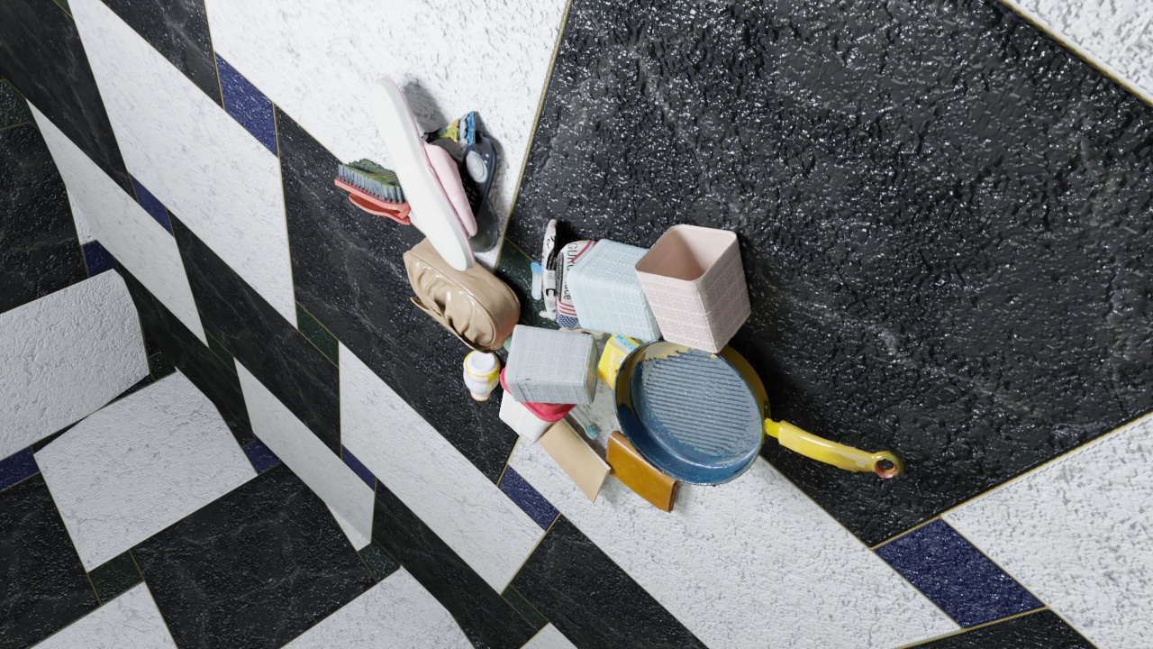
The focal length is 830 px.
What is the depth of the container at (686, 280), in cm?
91.4
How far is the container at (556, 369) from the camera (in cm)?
115.6
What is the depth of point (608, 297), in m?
0.951
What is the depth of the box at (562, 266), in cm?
110.2
